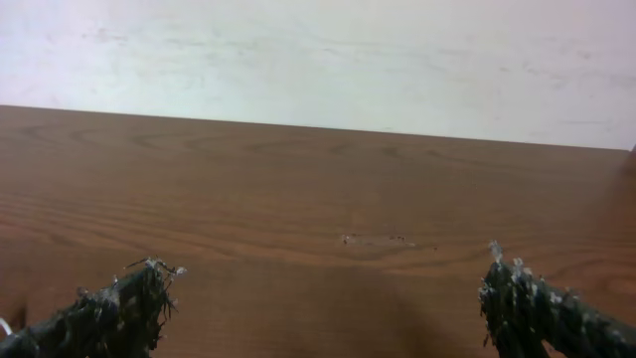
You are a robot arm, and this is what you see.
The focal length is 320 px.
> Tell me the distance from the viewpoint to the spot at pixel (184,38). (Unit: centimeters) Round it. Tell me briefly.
Seen from the camera, the spot at pixel (184,38) lies at a depth of 55 centimeters.
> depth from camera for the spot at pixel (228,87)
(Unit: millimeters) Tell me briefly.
The distance from the camera to the spot at pixel (228,87) is 590 millimeters.
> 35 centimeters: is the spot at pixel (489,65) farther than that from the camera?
yes
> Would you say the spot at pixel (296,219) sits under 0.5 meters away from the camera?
yes
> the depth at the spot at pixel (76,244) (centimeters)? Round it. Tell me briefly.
Measured from the camera, the spot at pixel (76,244) is 33 centimeters away.
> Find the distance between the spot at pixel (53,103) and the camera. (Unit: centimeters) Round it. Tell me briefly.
The estimated depth of the spot at pixel (53,103) from the camera is 63 centimeters.
